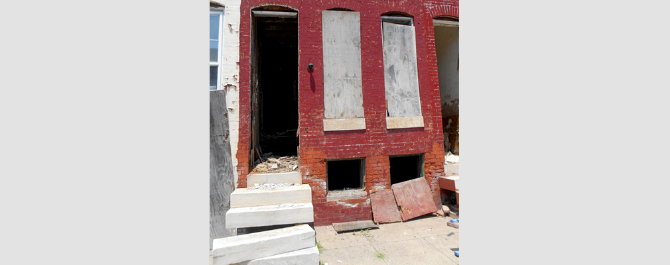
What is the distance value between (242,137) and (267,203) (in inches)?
60.3

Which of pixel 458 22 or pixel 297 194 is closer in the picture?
pixel 297 194

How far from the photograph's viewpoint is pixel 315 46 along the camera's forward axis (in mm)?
6027

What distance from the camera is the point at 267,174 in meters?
5.65

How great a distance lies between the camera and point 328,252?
4699mm

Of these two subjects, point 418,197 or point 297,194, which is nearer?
point 297,194

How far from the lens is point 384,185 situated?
6262mm

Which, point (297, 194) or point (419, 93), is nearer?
point (297, 194)

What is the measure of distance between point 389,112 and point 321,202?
2548mm

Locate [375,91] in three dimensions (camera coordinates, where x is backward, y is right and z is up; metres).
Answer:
(-6.25, 0.92, 0.95)

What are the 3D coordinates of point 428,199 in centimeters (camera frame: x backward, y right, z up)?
(-636, 216, -156)

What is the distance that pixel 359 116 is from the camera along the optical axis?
6156mm

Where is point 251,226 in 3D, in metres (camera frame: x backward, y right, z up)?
(-4.46, -1.37, -1.53)

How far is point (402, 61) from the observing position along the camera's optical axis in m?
6.53

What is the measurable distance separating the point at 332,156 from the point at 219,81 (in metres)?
2.83

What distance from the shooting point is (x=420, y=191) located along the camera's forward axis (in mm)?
6355

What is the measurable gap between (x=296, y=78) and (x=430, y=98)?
6.88 meters

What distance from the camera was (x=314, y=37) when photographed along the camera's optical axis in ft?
19.8

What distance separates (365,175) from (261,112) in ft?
11.4

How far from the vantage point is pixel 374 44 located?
6.30 metres

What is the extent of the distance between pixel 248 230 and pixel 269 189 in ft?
2.81
